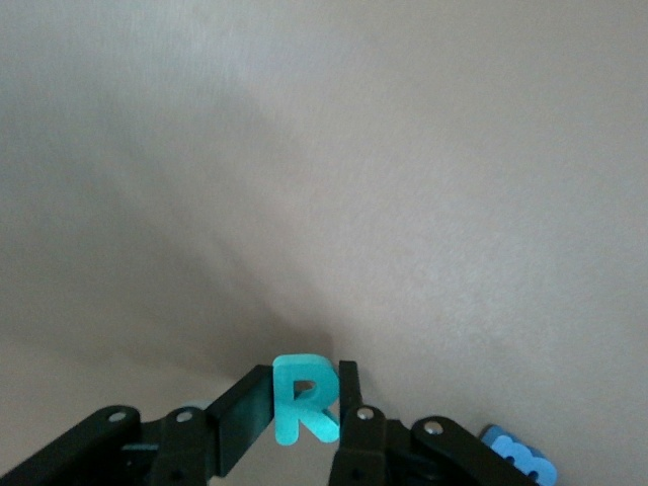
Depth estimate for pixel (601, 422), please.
around 0.18 m
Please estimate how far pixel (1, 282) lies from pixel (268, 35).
around 0.15 m
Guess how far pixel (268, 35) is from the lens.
around 0.15 m
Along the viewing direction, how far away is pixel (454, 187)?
around 0.16 m
